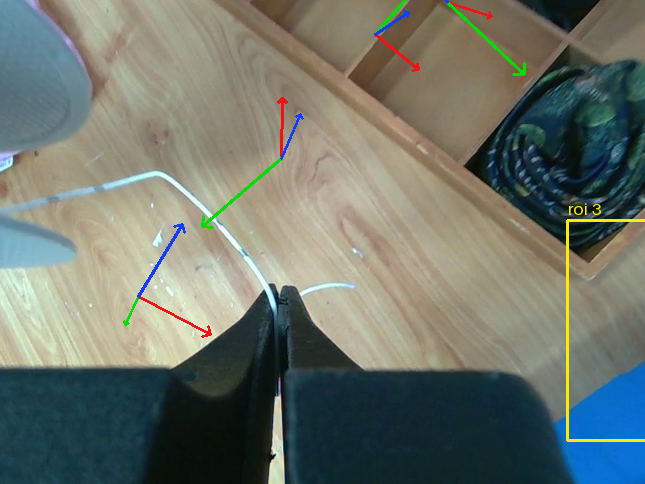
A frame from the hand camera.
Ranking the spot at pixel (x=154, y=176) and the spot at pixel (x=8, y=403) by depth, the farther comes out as the spot at pixel (x=154, y=176).
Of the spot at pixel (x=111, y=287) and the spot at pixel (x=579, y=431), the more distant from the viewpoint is the spot at pixel (x=111, y=287).
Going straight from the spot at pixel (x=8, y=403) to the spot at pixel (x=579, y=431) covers 0.29 m.
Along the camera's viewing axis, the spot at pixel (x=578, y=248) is 0.24 m out.
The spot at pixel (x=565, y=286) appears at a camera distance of 0.27 m.
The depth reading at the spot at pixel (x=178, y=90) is 0.34 m.
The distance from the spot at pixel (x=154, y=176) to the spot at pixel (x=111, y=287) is 0.10 m.
